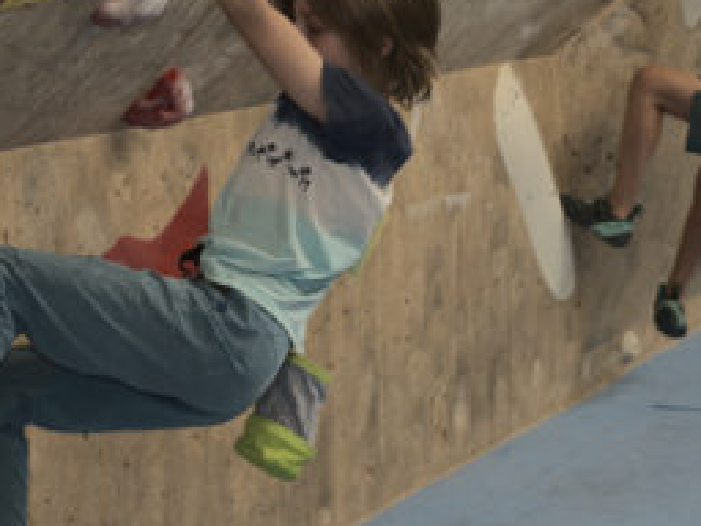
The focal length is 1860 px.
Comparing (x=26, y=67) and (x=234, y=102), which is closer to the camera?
(x=26, y=67)

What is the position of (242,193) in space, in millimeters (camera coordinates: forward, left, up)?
(2274, 131, 85)

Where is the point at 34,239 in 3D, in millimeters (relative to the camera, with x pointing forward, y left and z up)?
(2568, 432, 32)

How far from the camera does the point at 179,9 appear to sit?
2502mm

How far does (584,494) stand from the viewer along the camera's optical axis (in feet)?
11.8

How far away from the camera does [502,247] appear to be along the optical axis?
3.95 meters

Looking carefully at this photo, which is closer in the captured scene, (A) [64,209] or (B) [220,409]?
(B) [220,409]

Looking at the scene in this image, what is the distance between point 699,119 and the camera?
168 inches

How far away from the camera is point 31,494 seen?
2.58m

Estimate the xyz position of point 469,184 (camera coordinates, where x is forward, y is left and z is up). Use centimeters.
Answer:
(379, -24, 16)

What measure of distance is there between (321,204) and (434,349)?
148cm

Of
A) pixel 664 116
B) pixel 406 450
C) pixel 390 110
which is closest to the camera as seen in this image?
pixel 390 110

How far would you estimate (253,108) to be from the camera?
304 cm

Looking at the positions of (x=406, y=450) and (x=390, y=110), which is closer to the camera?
(x=390, y=110)

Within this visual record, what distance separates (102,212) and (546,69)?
163 centimetres

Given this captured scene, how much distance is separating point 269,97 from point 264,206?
85 centimetres

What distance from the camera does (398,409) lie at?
11.7 feet

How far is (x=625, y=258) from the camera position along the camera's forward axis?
455 centimetres

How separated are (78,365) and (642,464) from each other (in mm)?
1929

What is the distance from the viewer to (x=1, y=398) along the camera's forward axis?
7.08 feet

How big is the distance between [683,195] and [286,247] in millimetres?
2743

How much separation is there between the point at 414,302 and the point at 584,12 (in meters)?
0.90

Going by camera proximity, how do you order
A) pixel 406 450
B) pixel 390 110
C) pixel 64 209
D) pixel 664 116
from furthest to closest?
pixel 664 116 > pixel 406 450 > pixel 64 209 > pixel 390 110
